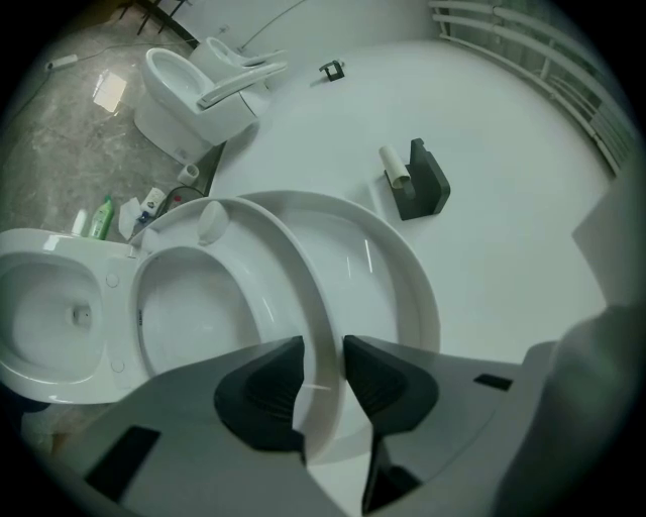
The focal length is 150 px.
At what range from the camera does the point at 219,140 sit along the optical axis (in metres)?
0.611

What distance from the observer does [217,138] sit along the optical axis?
596 mm

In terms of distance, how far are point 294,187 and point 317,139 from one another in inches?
9.93

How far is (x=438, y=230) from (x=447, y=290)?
5.70 inches

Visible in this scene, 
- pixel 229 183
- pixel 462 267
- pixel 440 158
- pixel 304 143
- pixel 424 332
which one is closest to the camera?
pixel 424 332

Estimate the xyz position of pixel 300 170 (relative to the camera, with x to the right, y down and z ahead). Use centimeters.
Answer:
(-9.2, -34.8, 52.6)

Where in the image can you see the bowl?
(61, 313)

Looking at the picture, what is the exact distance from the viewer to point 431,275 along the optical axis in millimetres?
311

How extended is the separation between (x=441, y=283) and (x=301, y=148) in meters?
0.693

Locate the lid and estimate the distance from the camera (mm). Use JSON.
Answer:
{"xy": [399, 294], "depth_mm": 153}

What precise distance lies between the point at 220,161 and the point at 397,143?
1.161 metres

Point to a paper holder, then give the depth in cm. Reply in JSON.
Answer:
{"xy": [418, 180], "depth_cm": 32.6}

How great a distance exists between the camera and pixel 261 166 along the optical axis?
631 mm

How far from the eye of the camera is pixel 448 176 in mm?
328

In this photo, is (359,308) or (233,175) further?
(233,175)

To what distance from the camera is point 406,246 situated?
0.479 ft

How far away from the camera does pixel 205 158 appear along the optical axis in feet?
2.670

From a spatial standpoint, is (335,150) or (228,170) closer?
(335,150)

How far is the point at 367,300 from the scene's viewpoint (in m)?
0.158

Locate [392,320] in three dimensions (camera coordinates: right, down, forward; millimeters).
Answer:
(73, 64, 152)
